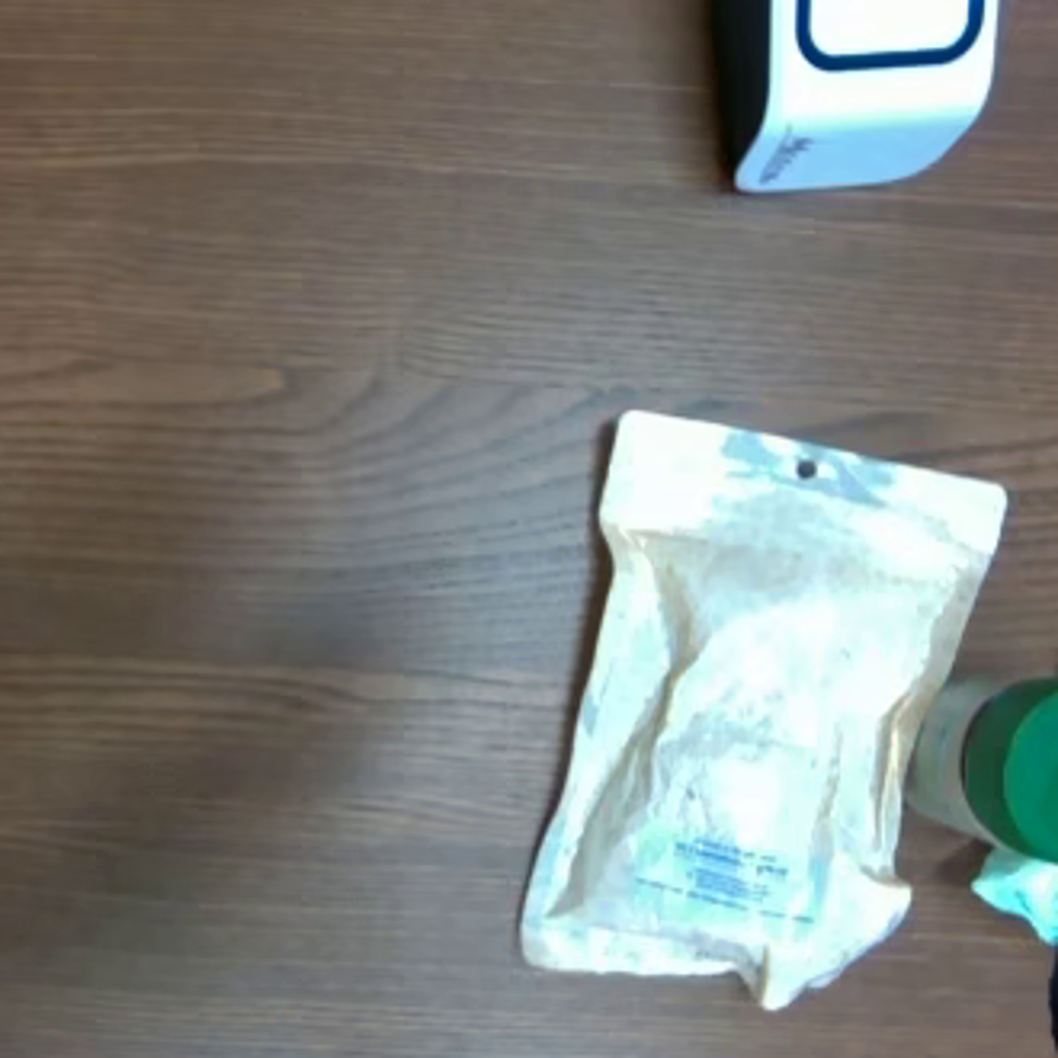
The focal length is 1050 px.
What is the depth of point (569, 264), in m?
0.441
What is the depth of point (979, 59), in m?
0.390
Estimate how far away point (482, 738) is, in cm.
43.1
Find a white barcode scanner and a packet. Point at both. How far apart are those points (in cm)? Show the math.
White barcode scanner: pixel (857, 56), depth: about 38.5 cm
Packet: pixel (799, 553), depth: about 41.9 cm
Difference across the image: about 18.5 cm
Depth difference = 41.9 - 38.5 = 3.4 cm
Distance = sqrt(difference across the image^2 + depth difference^2) = sqrt(18.5^2 + 3.4^2) = 18.8 cm
